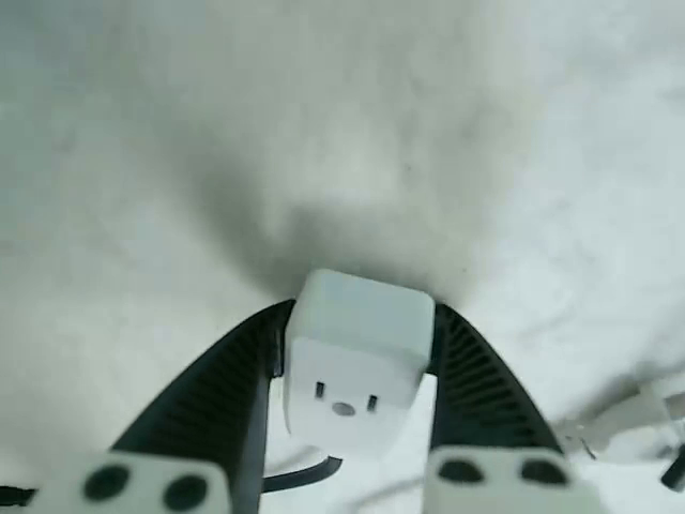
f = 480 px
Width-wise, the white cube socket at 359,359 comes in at 0.03m.
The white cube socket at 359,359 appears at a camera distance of 0.11m.
